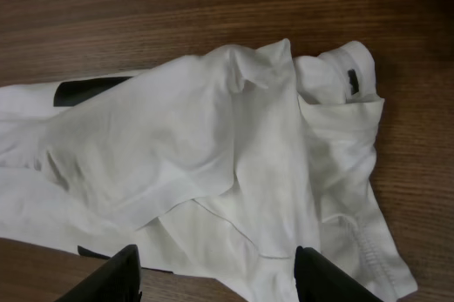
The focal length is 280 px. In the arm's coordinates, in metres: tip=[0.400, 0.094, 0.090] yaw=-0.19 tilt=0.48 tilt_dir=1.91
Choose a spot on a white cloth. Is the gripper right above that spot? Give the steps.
White cloth: at (227, 139)
Going straight down, the gripper lands at: (254, 214)
Offset right in the picture ~ -0.014 m
Offset up in the picture ~ 0.043 m
Picture right, in the arm's axes = (cos(yaw), sin(yaw)) = (cos(-0.19), sin(-0.19)) = (0.982, -0.189)
Picture up, in the arm's axes = (-sin(yaw), cos(yaw)) = (0.189, 0.982)
Move = offset right * picture right + offset up * picture up = -0.014 * (0.982, -0.189) + 0.043 * (0.189, 0.982) = (-0.006, 0.045) m
Goal = tip + move = (0.400, 0.094) + (-0.006, 0.045) = (0.394, 0.139) m
Distance to move = sqrt((-0.006)**2 + 0.045**2) = 0.045 m
Lined up (within 0.02 m)? 0.045 >= 0.02, so no
